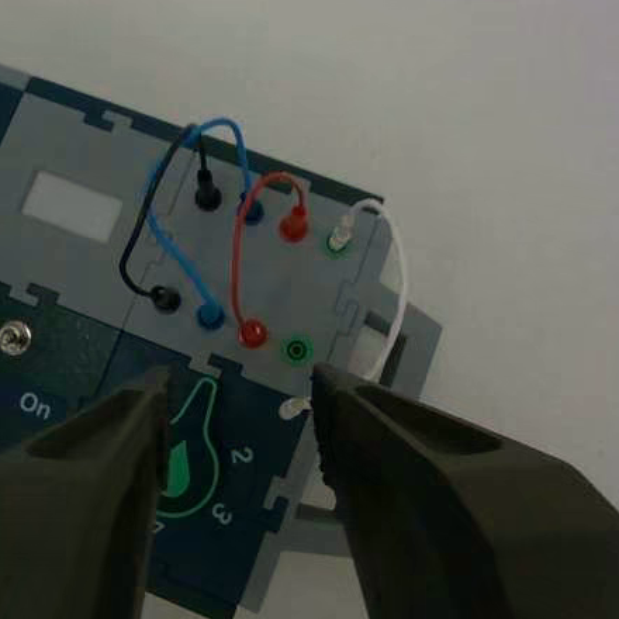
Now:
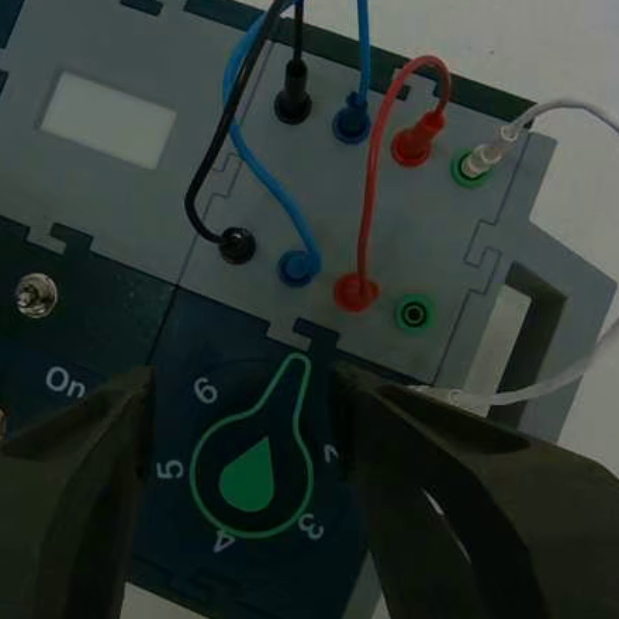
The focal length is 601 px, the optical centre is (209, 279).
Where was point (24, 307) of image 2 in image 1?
[4, 346]
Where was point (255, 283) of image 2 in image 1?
[180, 327]
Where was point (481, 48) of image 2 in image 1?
[366, 150]
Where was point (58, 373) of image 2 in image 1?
[29, 397]
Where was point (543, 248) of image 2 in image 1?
[389, 301]
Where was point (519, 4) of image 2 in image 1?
[393, 118]
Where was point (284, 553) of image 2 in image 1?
[201, 535]
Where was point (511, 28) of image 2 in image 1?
[388, 135]
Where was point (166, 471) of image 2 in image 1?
hidden
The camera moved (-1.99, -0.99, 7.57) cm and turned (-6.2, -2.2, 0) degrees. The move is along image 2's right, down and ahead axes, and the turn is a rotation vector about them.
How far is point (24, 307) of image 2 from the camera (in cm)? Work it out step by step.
In image 1: (4, 346)
Lens distortion: small
Without the rotation = (4, 346) rotated by (6.2, 2.2, 0) degrees = (31, 280)
Shift in y = 280 − 307 = -27 px
Pixels from centre = 280 − 279 = 1 px
Depth = (focal length × move down − pixels from centre × move ahead) / shift = (601 × (-0.99) − 1 × 7.57) / (-27) = (-594.99 − 7.57) / (-27) = -602.56 / (-27) = 22.3 cm
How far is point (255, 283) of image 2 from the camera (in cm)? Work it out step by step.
In image 1: (180, 327)
Lens distortion: small
Without the rotation = (180, 327) rotated by (6.2, 2.2, 0) degrees = (203, 262)
Shift in x = 203 − 255 = -52 px
Pixels from centre = 203 − 209 = -6 px
Depth = (focal length × move right − pixels from centre × move ahead) / shift = (601 × (-1.99) − (-6) × 7.57) / (-52) = (-1195.99 − (-45.42)) / (-52) = -1150.57 / (-52) = 22.1 cm
